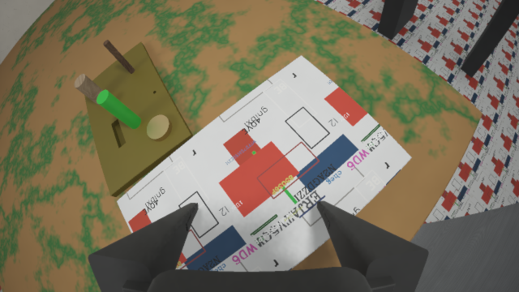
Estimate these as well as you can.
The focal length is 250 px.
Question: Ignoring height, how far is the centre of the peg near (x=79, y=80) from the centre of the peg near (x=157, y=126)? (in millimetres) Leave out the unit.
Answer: 132

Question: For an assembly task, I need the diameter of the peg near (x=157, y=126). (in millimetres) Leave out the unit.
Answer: 29

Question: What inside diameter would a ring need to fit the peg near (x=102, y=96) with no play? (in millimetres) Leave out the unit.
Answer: 17

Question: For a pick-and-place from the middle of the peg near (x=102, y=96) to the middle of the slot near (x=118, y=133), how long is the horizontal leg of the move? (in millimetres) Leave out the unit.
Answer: 28

